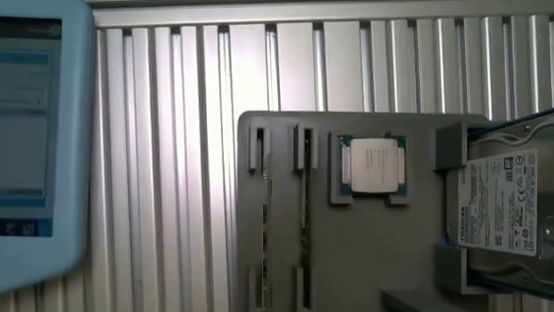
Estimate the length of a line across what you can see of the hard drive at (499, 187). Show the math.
Actual size ≈ 9.9 cm
Edge pixels: (499, 128), (499, 281)
Size in pixels = 281 - 128 = 153 px
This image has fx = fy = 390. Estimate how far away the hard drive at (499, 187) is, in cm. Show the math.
Distance from the camera = focal length × actual size / size in pixels = 390 × 9.9 / 153 = 25.2 cm
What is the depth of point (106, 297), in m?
0.318
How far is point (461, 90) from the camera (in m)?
0.325
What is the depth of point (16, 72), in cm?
28.8
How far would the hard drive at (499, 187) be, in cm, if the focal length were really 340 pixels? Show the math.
Distance from the camera = focal length × actual size / size in pixels = 340 × 9.9 / 153 = 22.0 cm
